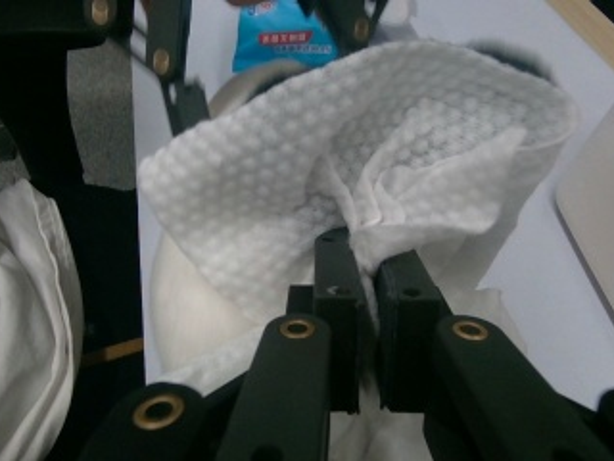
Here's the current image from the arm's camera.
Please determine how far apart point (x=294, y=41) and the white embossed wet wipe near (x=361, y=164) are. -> around 0.310 m
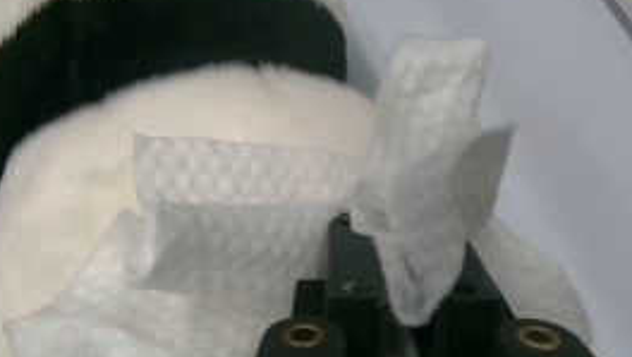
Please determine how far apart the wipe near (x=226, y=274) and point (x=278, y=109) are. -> around 0.049 m
